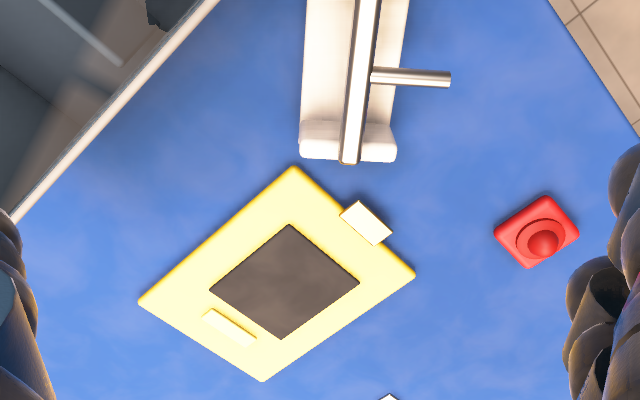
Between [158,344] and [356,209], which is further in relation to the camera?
[158,344]

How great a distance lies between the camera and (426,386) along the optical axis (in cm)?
49.5

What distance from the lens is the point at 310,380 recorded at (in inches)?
19.08

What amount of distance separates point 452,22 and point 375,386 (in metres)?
0.336

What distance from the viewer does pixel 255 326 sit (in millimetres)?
434

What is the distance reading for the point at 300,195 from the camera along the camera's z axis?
1.206 ft

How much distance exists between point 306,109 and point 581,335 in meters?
0.254

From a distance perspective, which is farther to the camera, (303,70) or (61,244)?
(61,244)

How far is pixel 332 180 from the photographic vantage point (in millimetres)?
371

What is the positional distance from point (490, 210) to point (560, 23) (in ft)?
0.451

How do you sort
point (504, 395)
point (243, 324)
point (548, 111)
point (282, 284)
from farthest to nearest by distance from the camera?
1. point (504, 395)
2. point (243, 324)
3. point (282, 284)
4. point (548, 111)

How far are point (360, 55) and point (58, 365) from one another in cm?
38.7

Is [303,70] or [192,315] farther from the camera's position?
[192,315]

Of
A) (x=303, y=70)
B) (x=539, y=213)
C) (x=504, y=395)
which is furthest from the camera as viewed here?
(x=504, y=395)

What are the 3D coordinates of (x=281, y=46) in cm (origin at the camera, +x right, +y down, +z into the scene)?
(-2.4, -9.4, 31.9)

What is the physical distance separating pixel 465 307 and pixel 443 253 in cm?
6.4

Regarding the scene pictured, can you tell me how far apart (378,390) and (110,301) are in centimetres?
25.7

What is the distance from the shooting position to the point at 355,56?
0.275 meters

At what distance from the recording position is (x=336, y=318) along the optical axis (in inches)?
17.02

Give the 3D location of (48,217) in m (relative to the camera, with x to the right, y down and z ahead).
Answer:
(-0.198, 0.013, 0.379)

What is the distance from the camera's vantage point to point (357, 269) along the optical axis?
15.95 inches

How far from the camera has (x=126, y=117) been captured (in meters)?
0.340

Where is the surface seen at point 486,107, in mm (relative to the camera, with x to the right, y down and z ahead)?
(111, -61, 345)
